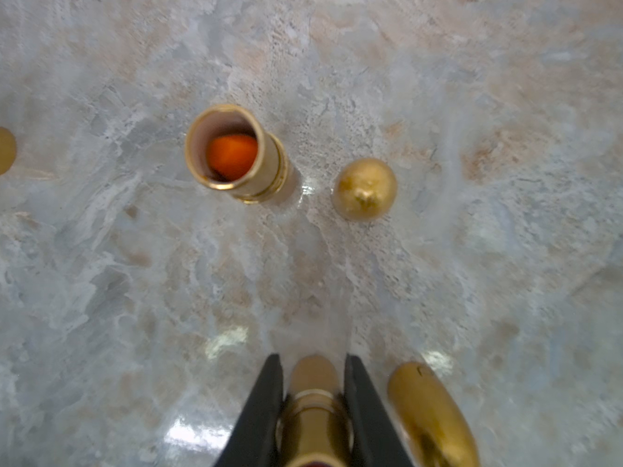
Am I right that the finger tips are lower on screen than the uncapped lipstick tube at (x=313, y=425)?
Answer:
No.
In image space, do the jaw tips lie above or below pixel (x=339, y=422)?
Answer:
Above.
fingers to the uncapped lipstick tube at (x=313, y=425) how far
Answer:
Approximately 22 millimetres.
